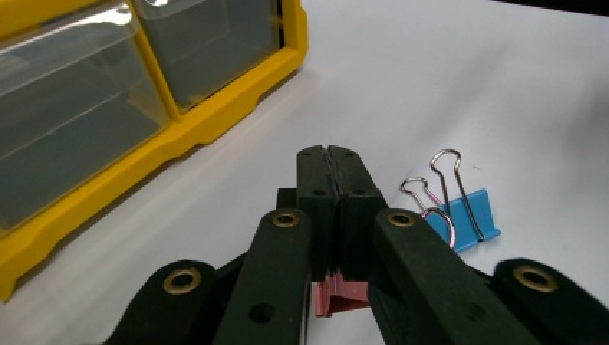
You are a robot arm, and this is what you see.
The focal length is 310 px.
1. Could you estimate how far the spot at (66, 275) is from the camera?
about 0.171 meters
2. I want to know how far the spot at (101, 112) is from the camera.
about 0.174 meters
3. Please tell me whether the spot at (59, 23) or the spot at (243, 68) is farther from the camera.
the spot at (243, 68)
